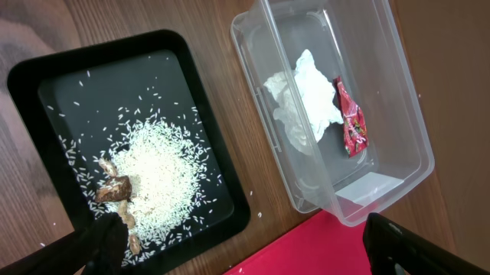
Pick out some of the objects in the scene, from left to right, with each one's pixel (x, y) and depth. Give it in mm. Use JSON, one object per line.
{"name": "black tray", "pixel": [84, 94], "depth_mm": 299}
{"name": "white rice pile", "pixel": [164, 169], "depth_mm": 326}
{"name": "crumpled white tissue", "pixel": [317, 94], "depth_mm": 375}
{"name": "red mat", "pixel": [321, 244], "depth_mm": 411}
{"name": "red candy wrapper", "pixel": [355, 138], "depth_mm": 420}
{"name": "clear plastic container", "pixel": [358, 41], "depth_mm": 395}

